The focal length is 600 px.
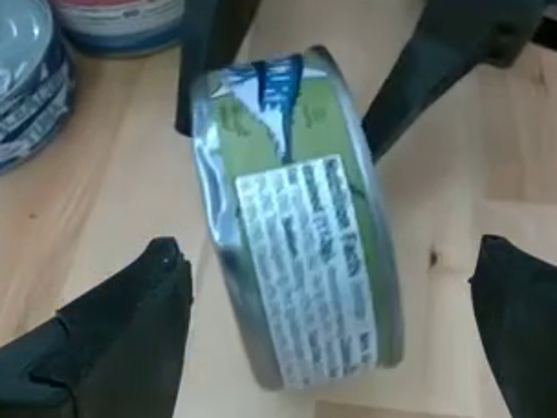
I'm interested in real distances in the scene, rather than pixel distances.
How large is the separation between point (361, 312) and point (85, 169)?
0.14 meters

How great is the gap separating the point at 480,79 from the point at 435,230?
7.3cm

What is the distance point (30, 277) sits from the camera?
20.2 cm

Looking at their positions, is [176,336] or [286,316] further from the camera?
[286,316]

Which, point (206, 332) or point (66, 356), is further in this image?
point (206, 332)

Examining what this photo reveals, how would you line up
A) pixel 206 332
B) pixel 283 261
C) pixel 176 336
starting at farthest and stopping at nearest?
pixel 206 332, pixel 283 261, pixel 176 336

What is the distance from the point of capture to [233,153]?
0.415 feet

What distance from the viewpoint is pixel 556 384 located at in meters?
0.08

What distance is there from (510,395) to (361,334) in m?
0.04

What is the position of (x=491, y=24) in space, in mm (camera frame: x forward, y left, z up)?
(158, -58, 50)

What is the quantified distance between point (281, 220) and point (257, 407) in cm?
7.7

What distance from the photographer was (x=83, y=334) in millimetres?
70

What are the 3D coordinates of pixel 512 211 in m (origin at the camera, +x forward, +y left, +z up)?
(0.204, -0.080, -0.001)

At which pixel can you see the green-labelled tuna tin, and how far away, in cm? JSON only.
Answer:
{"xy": [297, 224], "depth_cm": 12.3}

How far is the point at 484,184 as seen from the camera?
21.0cm

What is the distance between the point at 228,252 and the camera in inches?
4.91

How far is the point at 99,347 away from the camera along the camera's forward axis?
0.221 ft

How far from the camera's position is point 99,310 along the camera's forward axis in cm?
7.7
